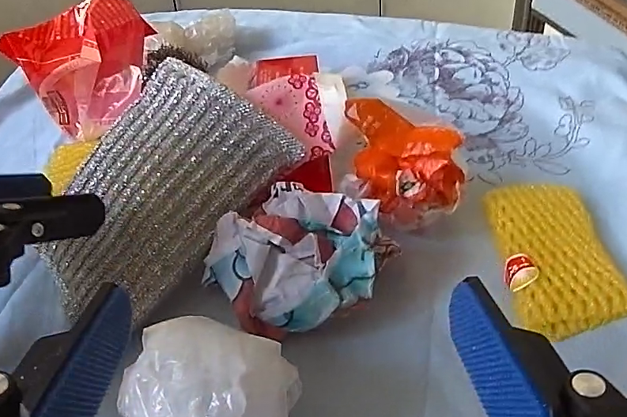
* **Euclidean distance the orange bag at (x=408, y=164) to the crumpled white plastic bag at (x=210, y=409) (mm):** 128
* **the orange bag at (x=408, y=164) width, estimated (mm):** 43
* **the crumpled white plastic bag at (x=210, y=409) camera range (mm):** 122
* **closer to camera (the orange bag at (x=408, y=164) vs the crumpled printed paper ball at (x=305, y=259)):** crumpled printed paper ball
